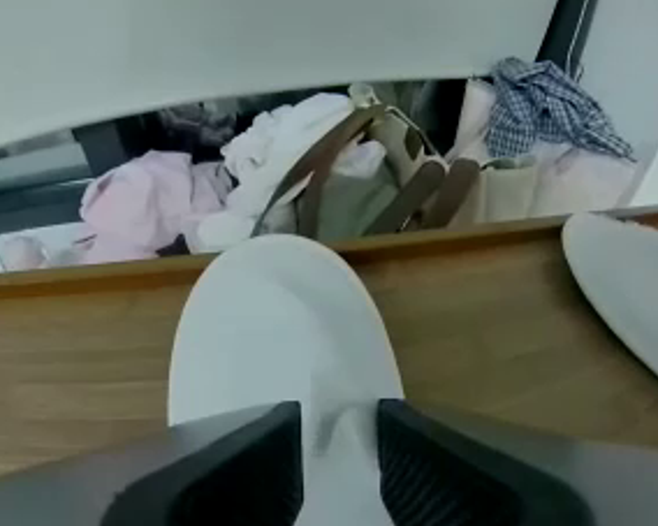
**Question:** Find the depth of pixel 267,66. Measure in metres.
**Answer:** around 0.497 m

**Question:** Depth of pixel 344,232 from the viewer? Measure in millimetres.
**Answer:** around 461 mm

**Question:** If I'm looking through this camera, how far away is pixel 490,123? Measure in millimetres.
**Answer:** around 574 mm

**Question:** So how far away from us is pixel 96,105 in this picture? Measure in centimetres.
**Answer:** around 45.4 cm

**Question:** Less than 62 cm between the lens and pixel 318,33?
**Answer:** yes

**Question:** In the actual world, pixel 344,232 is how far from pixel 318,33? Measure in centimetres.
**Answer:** around 32.2 cm

